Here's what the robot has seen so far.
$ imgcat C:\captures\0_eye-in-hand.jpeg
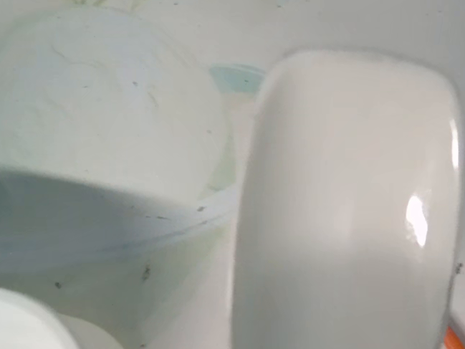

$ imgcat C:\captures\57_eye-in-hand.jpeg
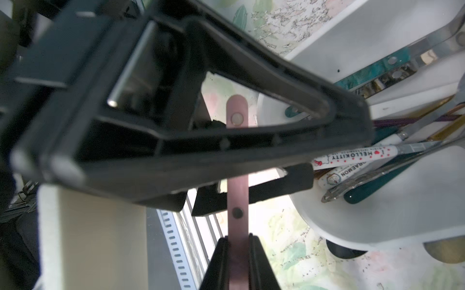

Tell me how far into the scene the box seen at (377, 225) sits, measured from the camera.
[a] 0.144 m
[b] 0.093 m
[a]
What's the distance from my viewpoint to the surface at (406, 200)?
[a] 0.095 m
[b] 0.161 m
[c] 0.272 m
[b]
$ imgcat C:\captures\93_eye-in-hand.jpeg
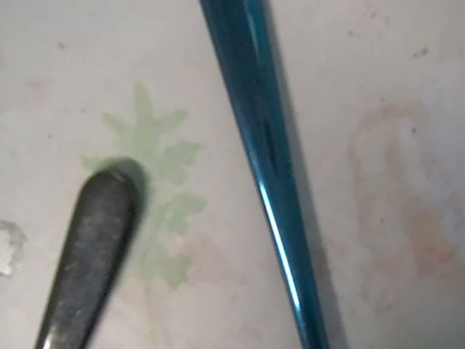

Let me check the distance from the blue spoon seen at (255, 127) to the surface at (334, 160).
0.016 m
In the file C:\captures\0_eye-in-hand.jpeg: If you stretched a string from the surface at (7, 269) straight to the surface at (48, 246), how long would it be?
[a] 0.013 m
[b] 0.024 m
[b]
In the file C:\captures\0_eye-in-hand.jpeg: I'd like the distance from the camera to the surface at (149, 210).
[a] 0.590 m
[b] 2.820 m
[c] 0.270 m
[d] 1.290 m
[c]
